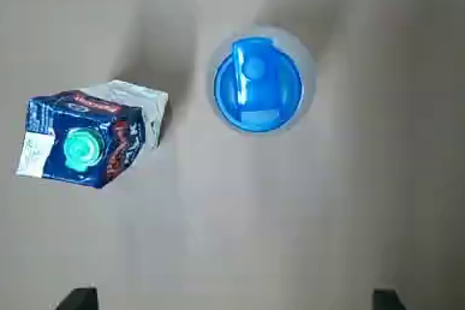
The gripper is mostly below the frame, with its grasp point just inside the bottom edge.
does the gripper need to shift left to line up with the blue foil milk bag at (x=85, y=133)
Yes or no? yes
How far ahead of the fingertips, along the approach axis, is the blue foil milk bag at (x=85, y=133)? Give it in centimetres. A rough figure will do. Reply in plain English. The forward offset of the blue foil milk bag at (x=85, y=133) from the gripper's fingertips along the approach axis is 24 centimetres.
